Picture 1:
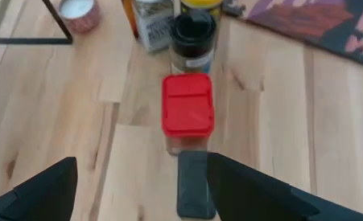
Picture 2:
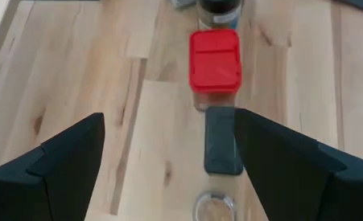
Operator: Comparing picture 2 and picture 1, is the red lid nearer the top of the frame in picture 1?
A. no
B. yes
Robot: A
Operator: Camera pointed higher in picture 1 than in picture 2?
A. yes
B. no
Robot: A
